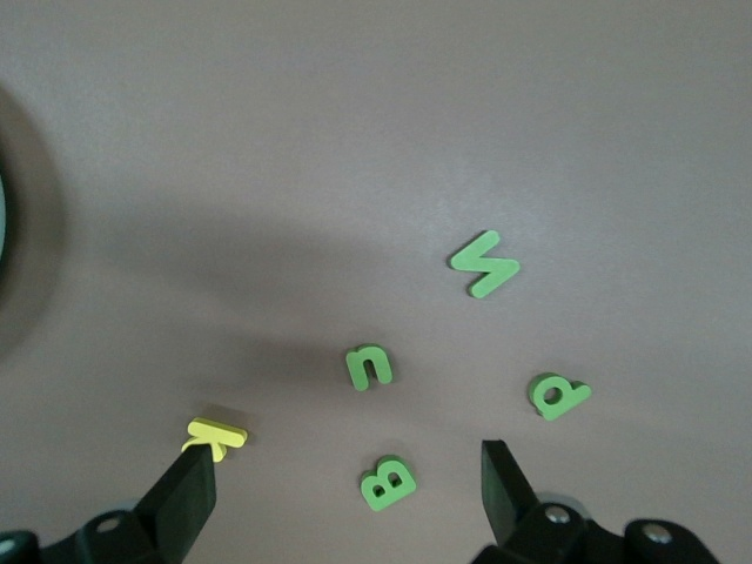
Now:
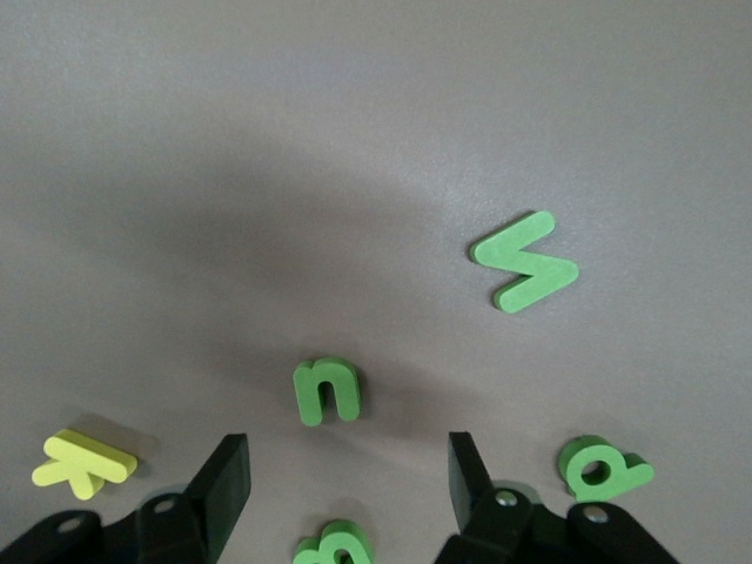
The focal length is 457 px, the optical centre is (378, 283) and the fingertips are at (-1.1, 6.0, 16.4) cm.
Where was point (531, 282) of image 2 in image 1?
[490, 276]
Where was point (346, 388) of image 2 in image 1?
[381, 363]
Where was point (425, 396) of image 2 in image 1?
[434, 361]
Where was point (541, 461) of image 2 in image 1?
[517, 394]
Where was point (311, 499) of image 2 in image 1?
[367, 443]
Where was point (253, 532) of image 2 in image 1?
[330, 472]
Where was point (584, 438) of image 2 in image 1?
[542, 375]
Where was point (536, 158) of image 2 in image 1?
[481, 196]
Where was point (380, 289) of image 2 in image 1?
[393, 294]
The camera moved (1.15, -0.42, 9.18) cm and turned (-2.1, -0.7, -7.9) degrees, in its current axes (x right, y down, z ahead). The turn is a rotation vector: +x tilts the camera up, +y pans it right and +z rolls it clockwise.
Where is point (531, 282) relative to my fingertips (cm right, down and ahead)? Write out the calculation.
In image 1: (490, 276)
Lens distortion: small
Without the rotation = (490, 276) rotated by (2.1, 0.7, 7.9) degrees = (497, 275)
Disparity in x = 497 - 531 = -34 px
Pixels from centre = 497 - 378 = 119 px
Depth = (focal length * move right - pixels from centre * move ahead) / disparity = (457 * 1.15 - 119 * 9.18) / (-34) = (525.55 - 1092.42) / (-34) = -566.87 / (-34) = 16.7 cm
Right of the camera = (x - centre x) * depth / focal length = (531 - 378) * 16.7 / 457 = 5.6 cm
Down from the camera = (y - centre y) * depth / focal length = (282 - 283) * 16.7 / 457 = 0.0 cm
From the fingertips = (right, down, depth) - fingertips = (5.6, 0.0, 16.7) - (-1.1, 6.0, 16.4) = (6.7, -6.0, 0.3) cm
Is that point where the fingertips would close? no
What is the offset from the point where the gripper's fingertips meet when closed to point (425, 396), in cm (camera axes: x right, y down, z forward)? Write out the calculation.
In image 1: (434, 361)
Lens distortion: small
Without the rotation = (434, 361) rotated by (2.1, 0.7, 7.9) degrees = (429, 351)
Disparity in y = 351 - 396 = -45 px
Pixels from centre = 351 - 283 = 68 px
Depth = (focal length * move down - pixels from centre * move ahead) / disparity = (457 * (-0.42) - 68 * 9.18) / (-45) = (-191.94 - 624.24) / (-45) = -816.18 / (-45) = 18.1 cm
Right of the camera = (x - centre x) * depth / focal length = (425 - 378) * 18.1 / 457 = 1.9 cm
Down from the camera = (y - centre y) * depth / focal length = (396 - 283) * 18.1 / 457 = 4.5 cm
From the fingertips = (right, down, depth) - fingertips = (1.9, 4.5, 18.1) - (-1.1, 6.0, 16.4) = (3.0, -1.5, 1.7) cm
Is that point where the fingertips would close? no
